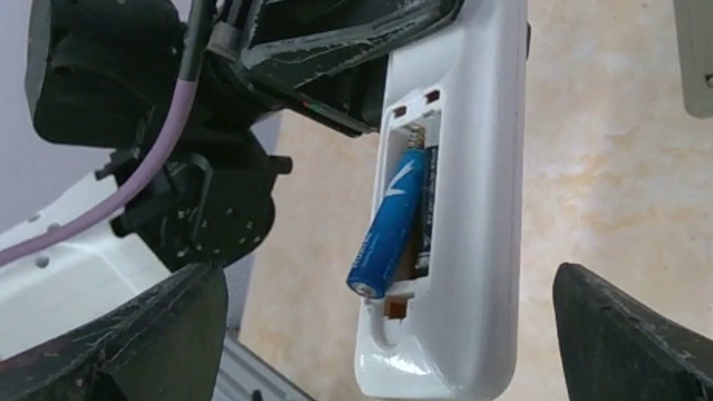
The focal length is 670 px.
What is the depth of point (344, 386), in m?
0.648
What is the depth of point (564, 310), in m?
0.140
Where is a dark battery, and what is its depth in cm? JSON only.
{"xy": [432, 148], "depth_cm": 17.5}
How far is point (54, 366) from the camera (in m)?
0.087
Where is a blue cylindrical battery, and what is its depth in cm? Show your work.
Location: (395, 213)
Opposite edges: (361, 295), (425, 151)
Span in pixels = √((425 − 361)² + (295 − 151)²) = 158 px
Physical span ≈ 4.2 cm
Depth = focal length × physical span ÷ span in pixels = 670 × 4.2 ÷ 158 = 17.8 cm
